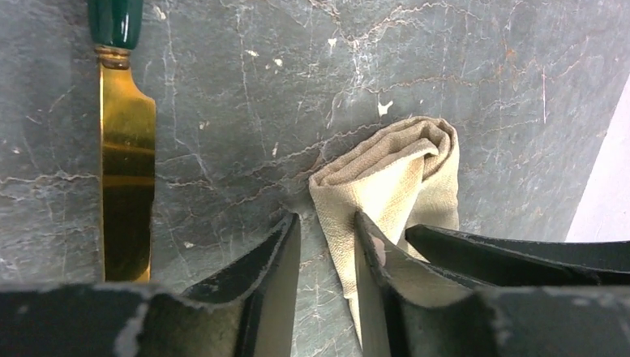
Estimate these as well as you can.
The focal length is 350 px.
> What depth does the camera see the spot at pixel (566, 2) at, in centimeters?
About 27.7 centimeters.
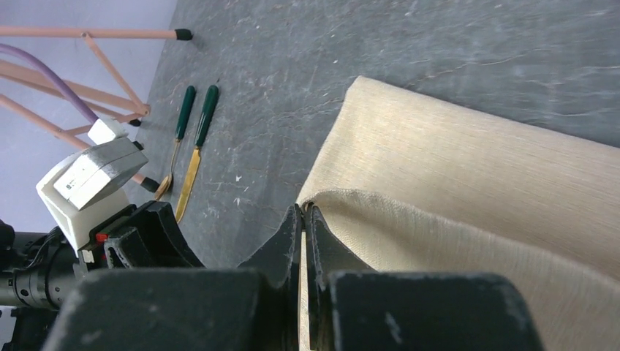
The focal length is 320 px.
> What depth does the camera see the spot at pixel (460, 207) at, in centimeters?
About 15.6 centimeters.
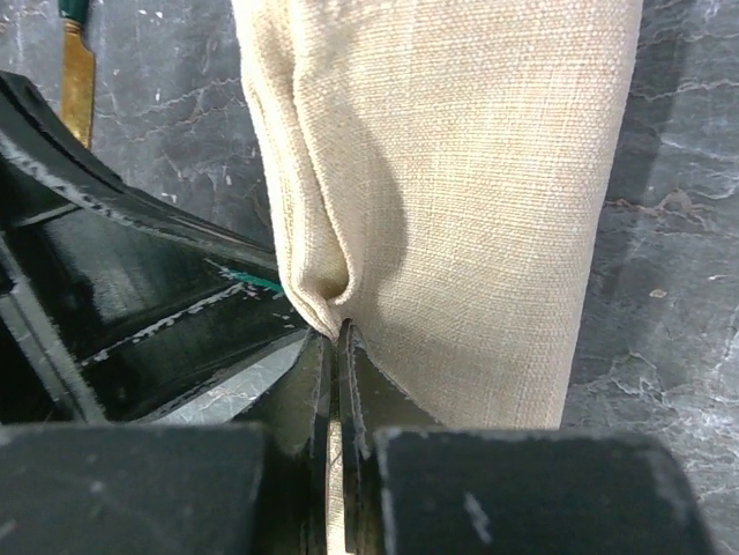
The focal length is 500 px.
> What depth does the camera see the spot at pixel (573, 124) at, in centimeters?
About 12.2 centimeters.
